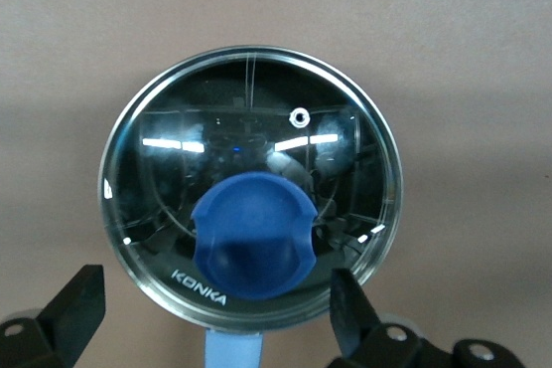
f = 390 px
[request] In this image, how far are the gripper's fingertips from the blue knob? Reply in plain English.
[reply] The distance from the fingertips to the blue knob is 2.9 centimeters.
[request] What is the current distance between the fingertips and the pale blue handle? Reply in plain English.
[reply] Right now, the pale blue handle is 10.8 centimeters from the gripper tips.
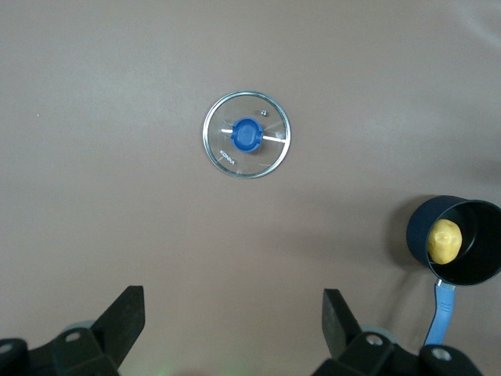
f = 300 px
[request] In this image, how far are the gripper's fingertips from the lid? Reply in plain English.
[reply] The distance from the fingertips to the lid is 41.9 centimeters.
